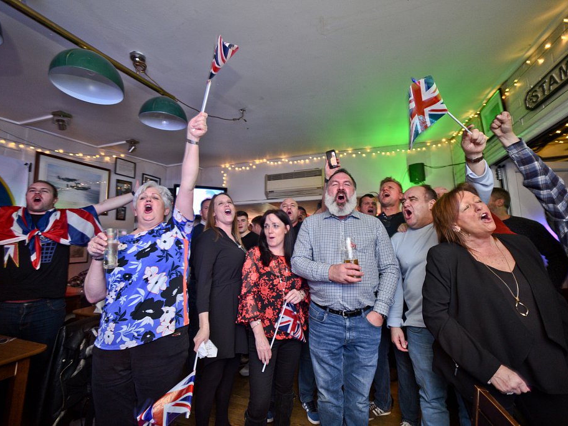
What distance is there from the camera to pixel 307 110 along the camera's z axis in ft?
12.3

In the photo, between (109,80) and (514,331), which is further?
(109,80)

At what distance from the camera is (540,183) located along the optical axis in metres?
1.53

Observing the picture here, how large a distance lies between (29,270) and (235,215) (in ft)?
5.81

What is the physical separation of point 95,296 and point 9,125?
13.8 ft

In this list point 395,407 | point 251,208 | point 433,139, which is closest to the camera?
point 395,407

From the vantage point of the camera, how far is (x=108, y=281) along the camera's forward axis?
4.77 ft

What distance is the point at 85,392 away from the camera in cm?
194

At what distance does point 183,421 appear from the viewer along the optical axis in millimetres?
2187

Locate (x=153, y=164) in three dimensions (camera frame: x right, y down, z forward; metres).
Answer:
(-2.99, -1.12, 6.12)

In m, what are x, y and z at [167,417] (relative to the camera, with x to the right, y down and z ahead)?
(-0.46, 0.81, 1.06)

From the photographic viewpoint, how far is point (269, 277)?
1830 mm

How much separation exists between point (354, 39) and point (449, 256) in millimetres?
2124

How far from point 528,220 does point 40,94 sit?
17.3 ft

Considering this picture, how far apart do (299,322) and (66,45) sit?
10.5 ft

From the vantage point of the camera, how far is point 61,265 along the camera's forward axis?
2.34 meters

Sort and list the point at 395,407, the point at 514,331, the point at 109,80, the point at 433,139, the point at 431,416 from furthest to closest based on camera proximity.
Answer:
the point at 433,139
the point at 395,407
the point at 109,80
the point at 431,416
the point at 514,331

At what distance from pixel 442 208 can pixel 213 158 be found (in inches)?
201

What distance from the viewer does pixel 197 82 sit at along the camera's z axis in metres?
3.02

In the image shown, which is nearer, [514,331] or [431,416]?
[514,331]

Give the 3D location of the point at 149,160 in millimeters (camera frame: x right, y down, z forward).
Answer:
(-2995, -1178, 5960)

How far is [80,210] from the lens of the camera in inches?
100

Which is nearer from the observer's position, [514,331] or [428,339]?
[514,331]
